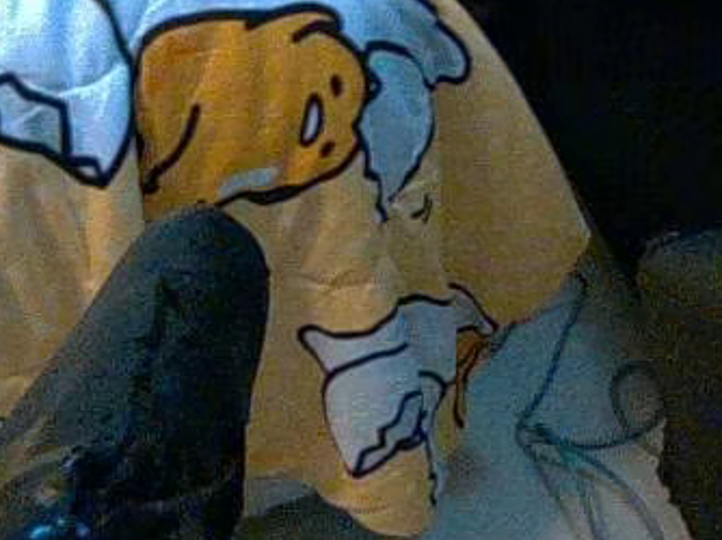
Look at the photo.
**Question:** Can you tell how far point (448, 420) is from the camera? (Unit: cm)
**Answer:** Roughly 72.6 cm.

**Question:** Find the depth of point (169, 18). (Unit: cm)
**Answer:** It's roughly 43.5 cm from the lens.

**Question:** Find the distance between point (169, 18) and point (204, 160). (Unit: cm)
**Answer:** About 7.8 cm apart.

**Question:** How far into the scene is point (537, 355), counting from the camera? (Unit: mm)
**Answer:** Roughly 960 mm from the viewpoint.

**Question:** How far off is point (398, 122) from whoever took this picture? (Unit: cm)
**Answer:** Point (398, 122) sits about 51.1 cm away.

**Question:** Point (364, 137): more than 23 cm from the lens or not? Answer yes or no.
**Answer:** yes

